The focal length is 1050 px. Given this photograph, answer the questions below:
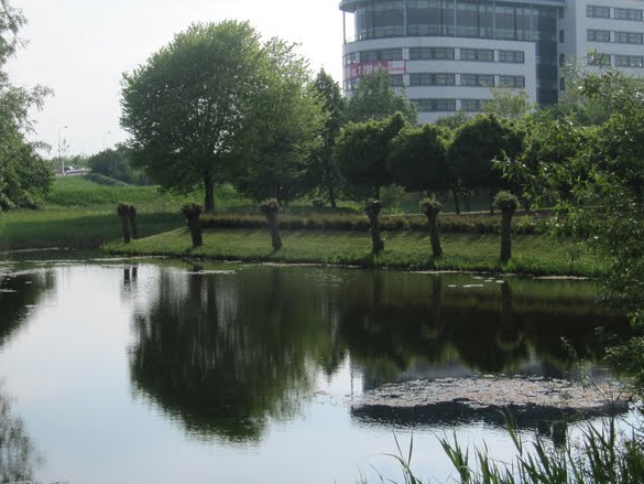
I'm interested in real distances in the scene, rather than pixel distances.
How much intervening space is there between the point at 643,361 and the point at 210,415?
20.1ft

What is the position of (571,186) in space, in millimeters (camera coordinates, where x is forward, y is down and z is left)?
(11556, -597, -2700)

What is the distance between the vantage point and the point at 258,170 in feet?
184

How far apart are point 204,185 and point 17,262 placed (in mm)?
18528

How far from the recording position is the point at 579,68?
14.4 m

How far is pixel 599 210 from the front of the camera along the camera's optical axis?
1070 centimetres

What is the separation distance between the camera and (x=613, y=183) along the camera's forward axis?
10.6 metres

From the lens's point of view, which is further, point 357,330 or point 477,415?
point 357,330

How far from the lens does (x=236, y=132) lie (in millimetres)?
54972

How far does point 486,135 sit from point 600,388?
27304mm

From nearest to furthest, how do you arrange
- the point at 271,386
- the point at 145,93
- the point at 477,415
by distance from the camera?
1. the point at 477,415
2. the point at 271,386
3. the point at 145,93

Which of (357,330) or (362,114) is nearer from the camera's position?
(357,330)

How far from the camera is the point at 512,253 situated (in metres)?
32.3

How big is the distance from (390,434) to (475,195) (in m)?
34.1

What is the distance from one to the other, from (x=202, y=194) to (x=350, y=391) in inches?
1979

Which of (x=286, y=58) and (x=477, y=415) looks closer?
(x=477, y=415)

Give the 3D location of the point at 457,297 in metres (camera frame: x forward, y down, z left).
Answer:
(25.78, 1.33, -3.28)

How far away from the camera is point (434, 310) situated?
23523 mm

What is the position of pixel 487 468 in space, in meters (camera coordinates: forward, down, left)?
(6.88, 1.46, -1.06)

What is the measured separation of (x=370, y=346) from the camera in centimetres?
1911

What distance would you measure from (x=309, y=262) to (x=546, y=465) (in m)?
30.4

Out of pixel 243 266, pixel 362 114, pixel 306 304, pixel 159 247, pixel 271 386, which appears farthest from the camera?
pixel 362 114

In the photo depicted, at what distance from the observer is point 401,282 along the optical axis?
96.9 ft
